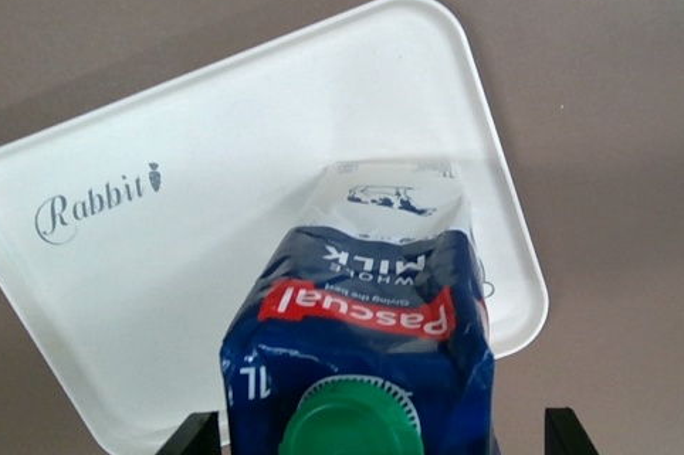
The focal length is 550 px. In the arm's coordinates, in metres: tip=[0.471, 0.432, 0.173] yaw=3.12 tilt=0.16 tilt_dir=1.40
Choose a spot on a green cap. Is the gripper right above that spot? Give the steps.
Green cap: at (352, 452)
Where the gripper would land: (383, 418)
Gap right in the image ≈ -0.003 m
Gap up in the image ≈ 0.018 m (measured parallel to the ground, though from here the point appears below the landing spot)
Image right, in the arm's axes = (cos(yaw), sin(yaw)) = (cos(3.12), sin(3.12)) = (-1.000, 0.022)
Image up, in the arm's axes = (-sin(yaw), cos(yaw)) = (-0.022, -1.000)
Move = gap right × image right + gap up × image up = -0.003 × (-1.000, 0.022) + 0.018 × (-0.022, -1.000) = (0.003, -0.018) m
New position = tip + move = (0.471, 0.432) + (0.003, -0.018) = (0.474, 0.414) m
Length of the move = √(0.003² + (-0.018)²) = 0.018 m
Lined up (within 0.02 m)? 0.018 < 0.02, so yes
